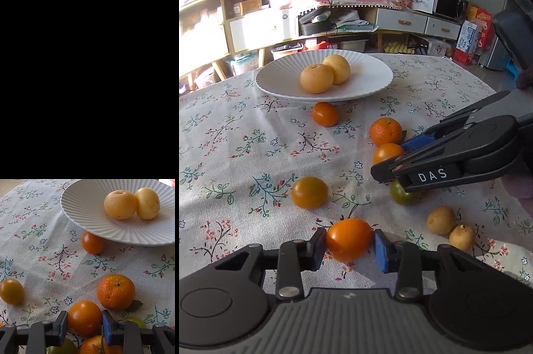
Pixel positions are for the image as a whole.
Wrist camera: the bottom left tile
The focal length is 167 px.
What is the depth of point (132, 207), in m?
0.219
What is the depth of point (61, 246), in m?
0.227
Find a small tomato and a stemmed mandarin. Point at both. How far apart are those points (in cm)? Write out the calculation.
Small tomato: at (92, 242), depth ≈ 20.4 cm
Stemmed mandarin: at (96, 348), depth ≈ 11.5 cm
Difference across the image ≈ 9.5 cm
Depth difference = 20.4 - 11.5 = 8.9 cm
Straight-line distance = √(difference across the image² + depth difference²) = √(9.5² + 8.9²) = 13.0 cm
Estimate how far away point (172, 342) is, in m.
0.075
